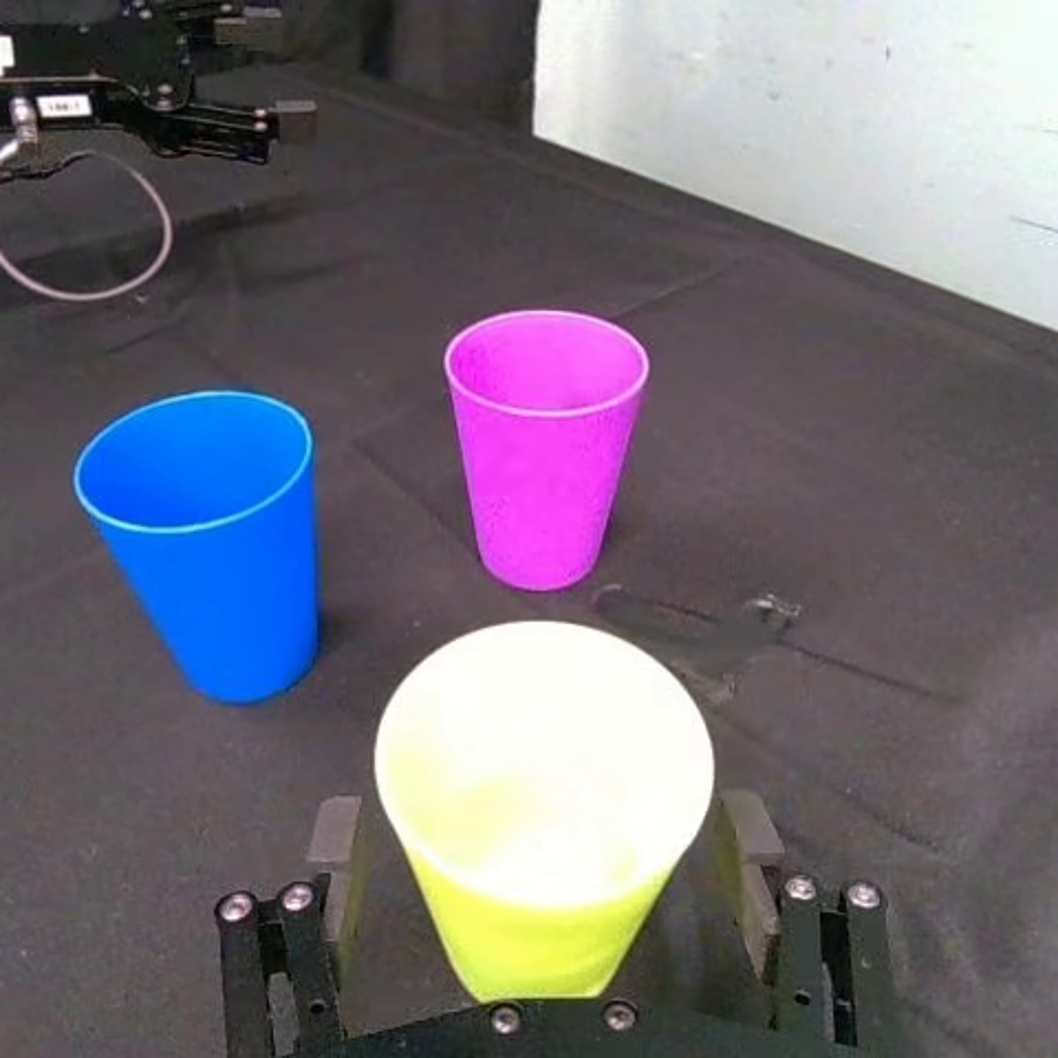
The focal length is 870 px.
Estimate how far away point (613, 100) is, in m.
0.954
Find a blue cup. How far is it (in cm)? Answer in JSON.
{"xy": [195, 486], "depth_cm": 27.1}
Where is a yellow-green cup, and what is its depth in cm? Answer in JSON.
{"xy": [547, 765], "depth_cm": 18.2}
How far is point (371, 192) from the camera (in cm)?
59.6
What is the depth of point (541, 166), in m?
0.634
